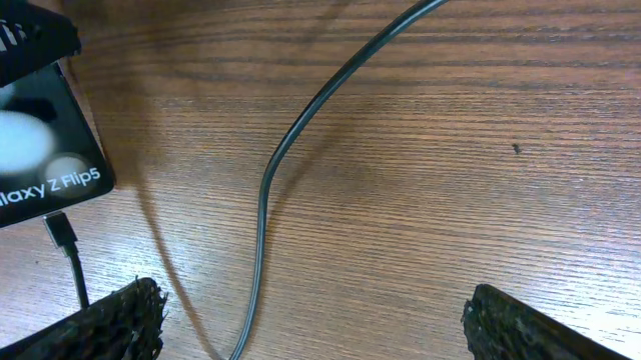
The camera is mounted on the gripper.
(1) How far is the phone located at [45, 150] displaced sideways from the gripper fingers?
Solution: Left 6.0 inches
(2) gripper pushed 5.3 inches where it points... still short of the phone located at [45, 150]? Yes or no?
Solution: No
